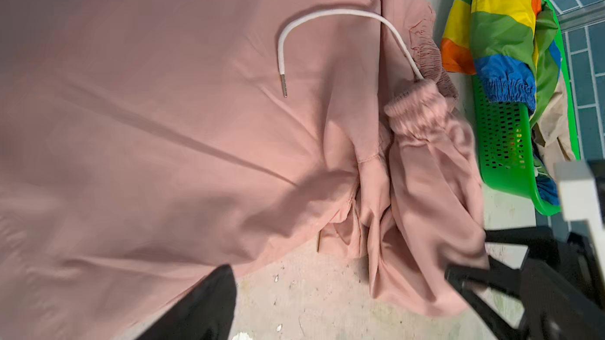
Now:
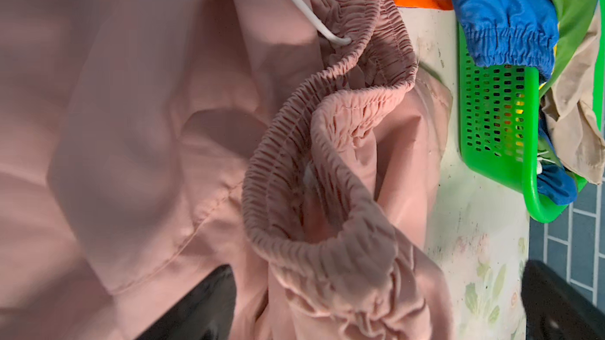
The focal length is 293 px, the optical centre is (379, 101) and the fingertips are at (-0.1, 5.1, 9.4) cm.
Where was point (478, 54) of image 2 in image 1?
[492, 95]
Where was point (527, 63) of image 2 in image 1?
[519, 100]
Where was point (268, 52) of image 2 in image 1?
[397, 83]
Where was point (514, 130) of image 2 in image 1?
[517, 148]
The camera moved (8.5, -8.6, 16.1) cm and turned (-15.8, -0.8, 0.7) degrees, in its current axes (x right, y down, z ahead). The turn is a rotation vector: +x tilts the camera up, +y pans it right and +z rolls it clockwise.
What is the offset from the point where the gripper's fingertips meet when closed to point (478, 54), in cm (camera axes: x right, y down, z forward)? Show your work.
Same point in image 1: (492, 95)
Lens distortion: small
With the camera's turn undone = (492, 95) rotated by (15.8, 0.8, -0.7) degrees = (501, 10)
Shift in y = 10 - 54 = -44 px
Pixels from centre = 10 - 101 = -91 px
Depth = (focal length * move down - pixels from centre * move ahead) / shift = (293 * (-8.6) - (-91) * 16.1) / (-44) = (-2519.8 - (-1465.1)) / (-44) = -1054.7 / (-44) = 24.0 cm
Right of the camera ≈ 8.1 cm
Down from the camera ≈ -3.6 cm
From the fingertips = (right, down, depth) - fingertips = (8.1, -3.6, 24.0) - (-0.1, 5.1, 9.4) = (8.2, -8.7, 14.6) cm
Between the fingers? no
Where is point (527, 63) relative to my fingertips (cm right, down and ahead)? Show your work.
Same point in image 1: (519, 100)
Lens distortion: small
With the camera's turn undone = (519, 100) rotated by (15.8, 0.8, -0.7) degrees = (529, 15)
Shift in y = 15 - 63 = -48 px
Pixels from centre = 15 - 101 = -86 px
Depth = (focal length * move down - pixels from centre * move ahead) / shift = (293 * (-8.6) - (-86) * 16.1) / (-48) = (-2519.8 - (-1384.6)) / (-48) = -1135.2 / (-48) = 23.7 cm
Right of the camera ≈ 12.0 cm
Down from the camera ≈ -2.9 cm
From the fingertips = (right, down, depth) - fingertips = (12.0, -2.9, 23.7) - (-0.1, 5.1, 9.4) = (12.1, -8.0, 14.3) cm
Between the fingers? no
